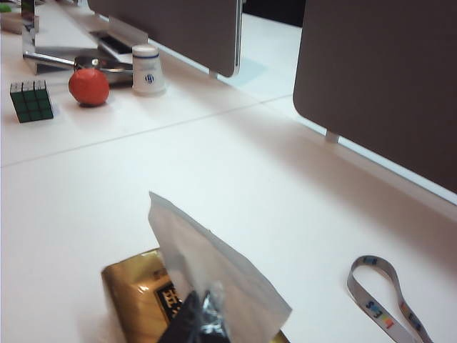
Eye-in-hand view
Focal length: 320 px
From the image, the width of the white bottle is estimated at 0.060 m.
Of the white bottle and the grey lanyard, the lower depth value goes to the grey lanyard.
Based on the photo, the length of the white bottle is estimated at 0.103 m.
